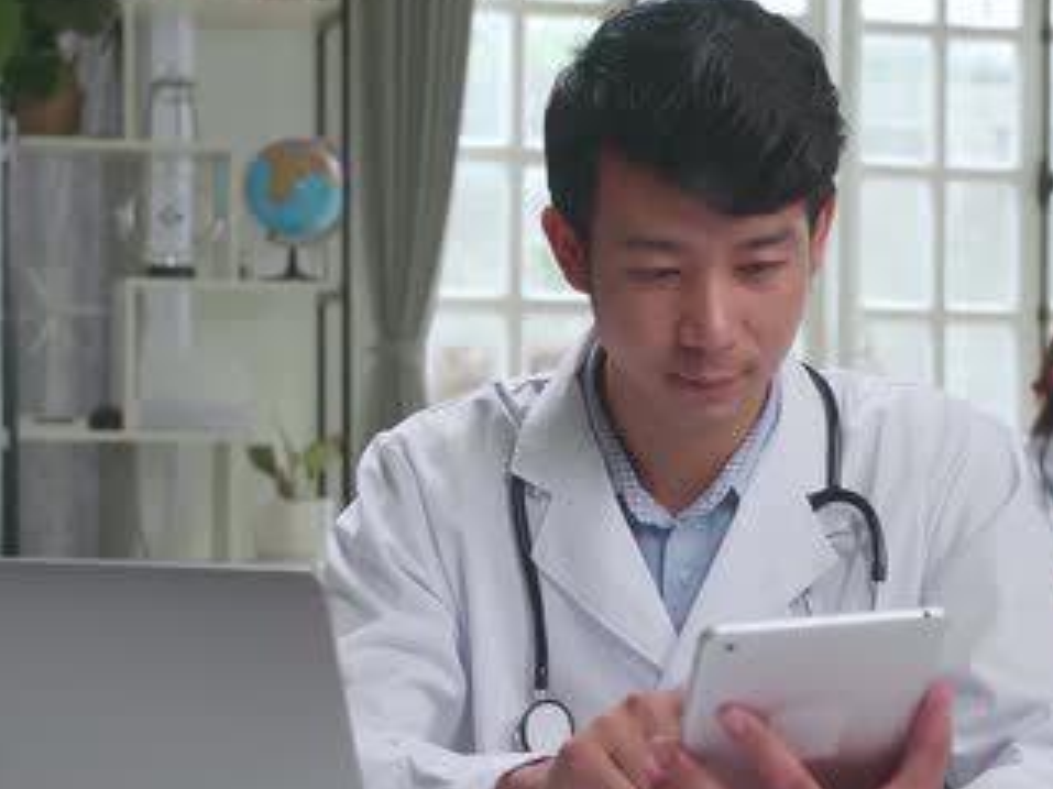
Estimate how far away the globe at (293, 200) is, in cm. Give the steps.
Endpoints: (293, 138), (293, 278)
Actual span: about 30.9 cm
Span in the image = 278 - 138 = 140 px
Focal length: about 2210 px
Distance = focal length * actual span / span in the image = 2210 * 30.9 / 140 = 487.8 cm
